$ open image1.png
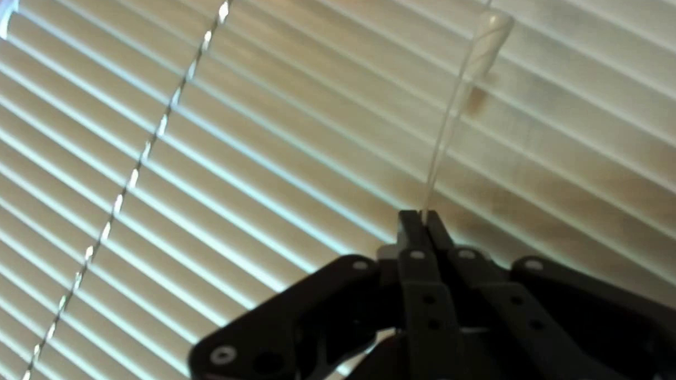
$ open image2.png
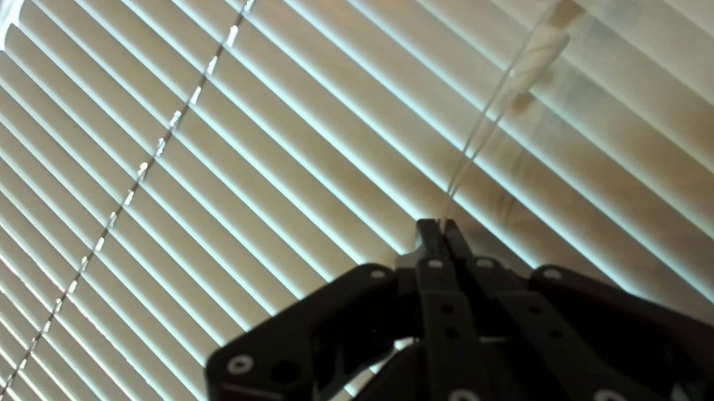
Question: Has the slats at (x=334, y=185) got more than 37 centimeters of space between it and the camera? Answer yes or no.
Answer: no

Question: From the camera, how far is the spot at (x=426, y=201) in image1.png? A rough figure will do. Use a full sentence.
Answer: The spot at (x=426, y=201) in image1.png lies at roughly 20 centimeters from the camera.

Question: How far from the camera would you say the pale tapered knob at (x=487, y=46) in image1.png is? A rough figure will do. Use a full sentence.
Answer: The camera depth at the pale tapered knob at (x=487, y=46) in image1.png is 21 centimeters.

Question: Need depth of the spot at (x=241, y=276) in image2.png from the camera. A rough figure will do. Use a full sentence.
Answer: The camera is separated from the spot at (x=241, y=276) in image2.png by 23 centimeters.

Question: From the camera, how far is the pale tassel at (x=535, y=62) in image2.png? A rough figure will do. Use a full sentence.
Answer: The distance between the lens and the pale tassel at (x=535, y=62) in image2.png is 18 centimeters.

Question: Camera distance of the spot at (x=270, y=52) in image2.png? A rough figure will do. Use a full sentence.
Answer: The depth of the spot at (x=270, y=52) in image2.png is 21 centimeters.

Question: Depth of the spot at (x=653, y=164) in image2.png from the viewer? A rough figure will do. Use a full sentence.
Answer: The spot at (x=653, y=164) in image2.png appears at a camera distance of 17 centimeters.

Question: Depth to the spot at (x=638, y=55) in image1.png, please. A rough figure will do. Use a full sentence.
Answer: By my estimate, the spot at (x=638, y=55) in image1.png is 19 centimeters from the camera.

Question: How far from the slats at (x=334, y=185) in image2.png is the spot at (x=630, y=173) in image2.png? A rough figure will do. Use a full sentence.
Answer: In the real scene, the spot at (x=630, y=173) in image2.png and the slats at (x=334, y=185) in image2.png are separated by 13 centimeters, point to point.

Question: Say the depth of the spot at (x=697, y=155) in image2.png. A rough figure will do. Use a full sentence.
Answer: The spot at (x=697, y=155) in image2.png appears at a camera distance of 17 centimeters.

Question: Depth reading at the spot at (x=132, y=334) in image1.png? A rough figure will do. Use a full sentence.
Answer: From where the picture was taken, the spot at (x=132, y=334) in image1.png is about 25 centimeters away.

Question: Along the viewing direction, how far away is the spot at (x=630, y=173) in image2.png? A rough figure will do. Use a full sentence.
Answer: Measured from the camera, the spot at (x=630, y=173) in image2.png is 17 centimeters away.

